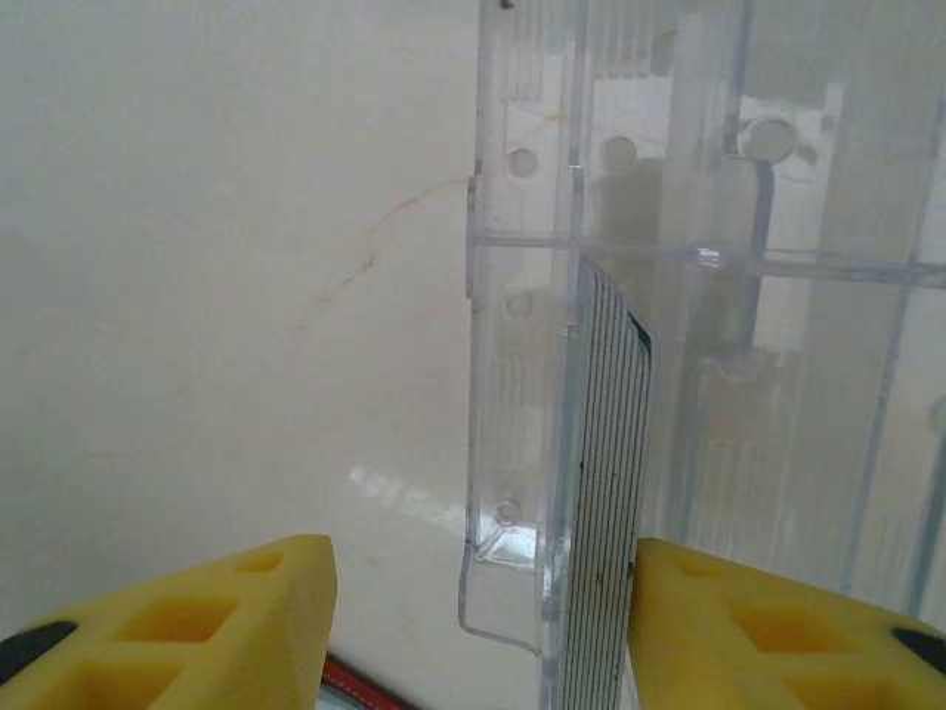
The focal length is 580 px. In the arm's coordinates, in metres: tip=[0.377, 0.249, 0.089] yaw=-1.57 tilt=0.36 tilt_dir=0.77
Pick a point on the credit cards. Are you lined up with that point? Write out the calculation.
Credit cards: pixel (614, 488)
Spot straight below the gripper: (542, 421)
Gap right in the image ≈ 0.020 m
Gap up in the image ≈ 0.016 m (measured in the arm's xy plane; from this camera angle, the point appears below the landing spot)
Image right, in the arm's axes = (cos(yaw), sin(yaw)) = (cos(-1.57), sin(-1.57)) = (0.001, -1.000)
Image up, in the arm's axes = (-sin(yaw), cos(yaw)) = (1.000, 0.001)
Move = gap right × image right + gap up × image up = 0.020 × (0.001, -1.000) + 0.016 × (1.000, 0.001) = (0.016, -0.020) m
New position = tip + move = (0.377, 0.249) + (0.016, -0.020) = (0.393, 0.229) m
Distance to move = √(0.016² + (-0.020)²) = 0.026 m
Lined up (within 0.02 m)? 0.026 ≥ 0.02, so no
